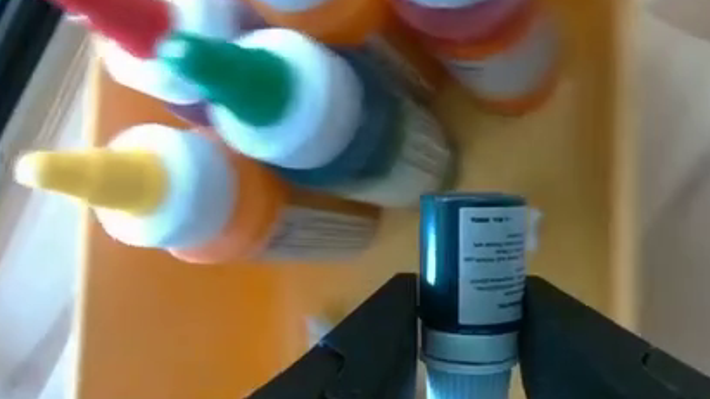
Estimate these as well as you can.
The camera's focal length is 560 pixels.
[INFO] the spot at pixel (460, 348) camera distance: 9.0 centimetres
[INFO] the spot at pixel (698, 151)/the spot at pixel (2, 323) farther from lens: the spot at pixel (2, 323)
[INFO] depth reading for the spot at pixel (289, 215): 14.8 centimetres
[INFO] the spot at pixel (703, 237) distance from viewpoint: 15.9 centimetres
